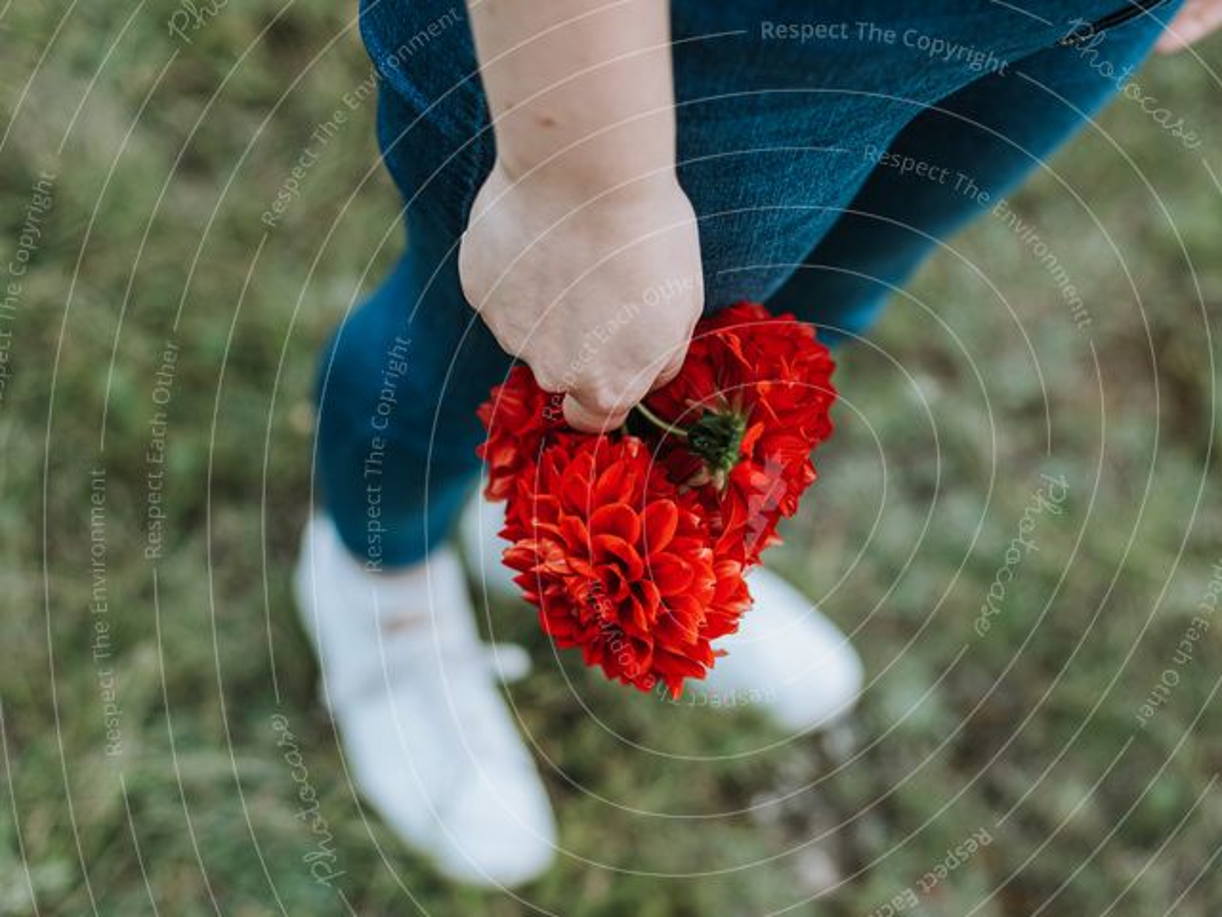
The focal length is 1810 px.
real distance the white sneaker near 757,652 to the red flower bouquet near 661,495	427 mm
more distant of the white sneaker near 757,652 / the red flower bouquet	the white sneaker
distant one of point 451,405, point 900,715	point 900,715
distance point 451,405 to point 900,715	449 mm
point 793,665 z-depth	1100 mm
